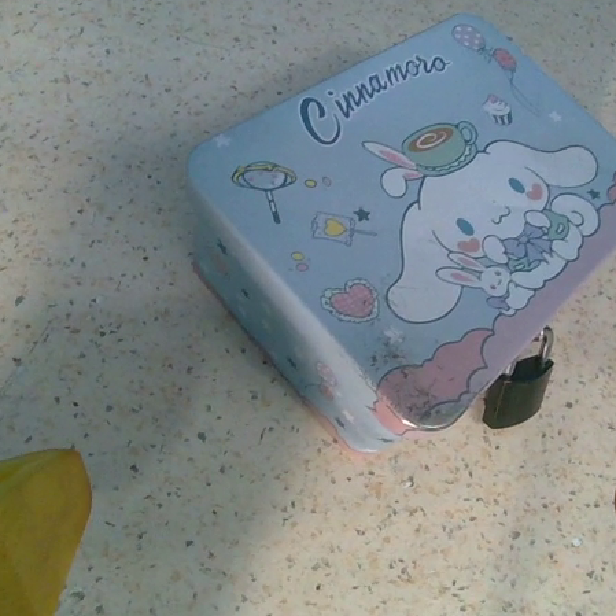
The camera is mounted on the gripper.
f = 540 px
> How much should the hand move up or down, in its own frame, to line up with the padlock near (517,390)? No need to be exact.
3 inches down.
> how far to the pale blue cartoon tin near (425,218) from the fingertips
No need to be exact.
5 inches.
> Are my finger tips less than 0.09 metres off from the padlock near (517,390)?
No.
